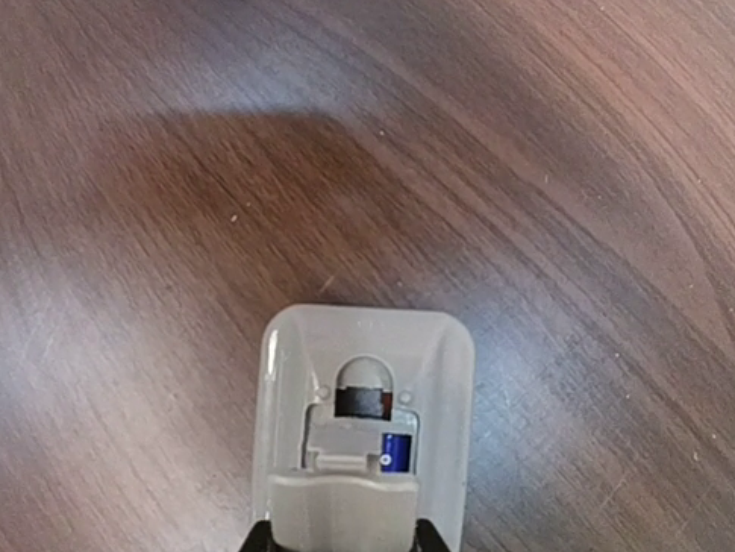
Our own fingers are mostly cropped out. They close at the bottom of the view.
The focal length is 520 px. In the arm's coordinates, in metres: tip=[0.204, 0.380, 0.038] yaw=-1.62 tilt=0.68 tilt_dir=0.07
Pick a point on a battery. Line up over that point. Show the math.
Battery: at (396, 446)
Where the gripper would land: (342, 545)
Error right in the image ≈ 0.011 m
Error up in the image ≈ 0.020 m
Image right, in the arm's axes = (cos(yaw), sin(yaw)) = (cos(-1.62), sin(-1.62)) = (-0.049, -0.999)
Image up, in the arm's axes = (-sin(yaw), cos(yaw)) = (0.999, -0.049)
Move = error right * image right + error up * image up = 0.011 * (-0.049, -0.999) + 0.020 * (0.999, -0.049) = (0.019, -0.012) m
Goal = tip + move = (0.204, 0.380) + (0.019, -0.012) = (0.223, 0.368) m
Length of the move = sqrt(0.019^2 + (-0.012)^2) = 0.022 m
Lined up to begin with (within 0.02 m)? 0.022 >= 0.02, so no
